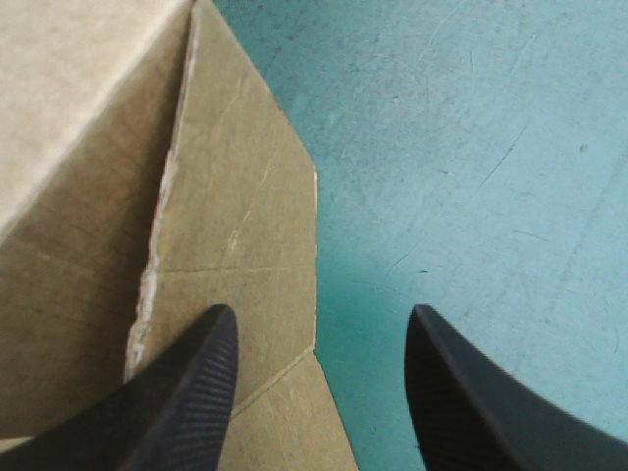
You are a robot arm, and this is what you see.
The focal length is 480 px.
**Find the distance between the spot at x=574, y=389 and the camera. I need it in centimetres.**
24.9 cm.

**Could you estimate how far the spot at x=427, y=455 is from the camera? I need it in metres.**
0.104 m.

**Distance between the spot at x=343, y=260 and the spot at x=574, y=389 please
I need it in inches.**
5.3 in.

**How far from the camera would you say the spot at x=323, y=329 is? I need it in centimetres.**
26.4 cm.

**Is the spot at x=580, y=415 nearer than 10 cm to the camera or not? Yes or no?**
No.

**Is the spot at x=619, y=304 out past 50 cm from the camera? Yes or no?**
No.

